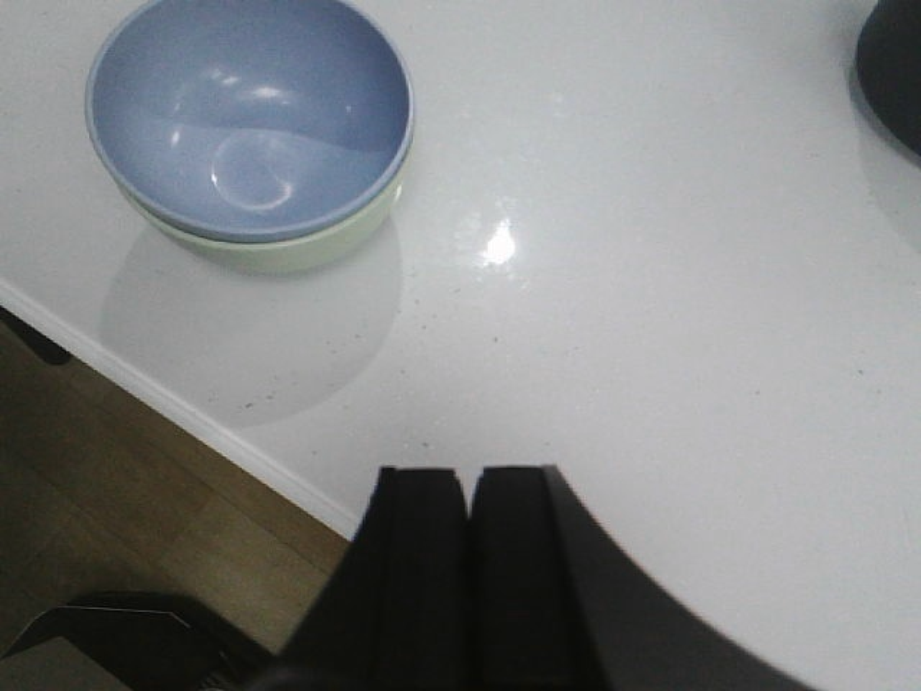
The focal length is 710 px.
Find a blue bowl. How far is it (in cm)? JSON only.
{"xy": [248, 117], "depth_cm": 37.0}
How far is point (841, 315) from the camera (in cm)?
35.1
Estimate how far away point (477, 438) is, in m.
0.317
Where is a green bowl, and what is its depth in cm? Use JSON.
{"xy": [281, 249], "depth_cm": 29.8}
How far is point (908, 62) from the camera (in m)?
0.379
